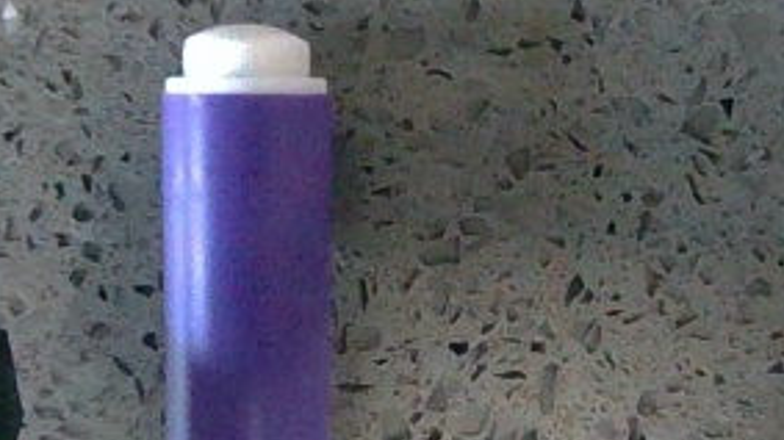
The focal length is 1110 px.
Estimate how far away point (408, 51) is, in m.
0.106
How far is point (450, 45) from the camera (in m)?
0.106
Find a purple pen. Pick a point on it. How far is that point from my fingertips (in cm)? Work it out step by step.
Where the fingertips would meet: at (443, 378), depth ≈ 10.2 cm
Purple pen: at (245, 109), depth ≈ 9.5 cm
Ahead = object depth - fingertip depth = 9.5 - 10.2 = -0.7 cm
Right of the fingertips ≈ -1.8 cm
Down from the fingertips ≈ -2.5 cm
Total distance = √(ahead² + right² + down²) = √((-0.7)² + (-1.8)² + (-2.5)²) = 3.2 cm
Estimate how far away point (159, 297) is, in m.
0.110
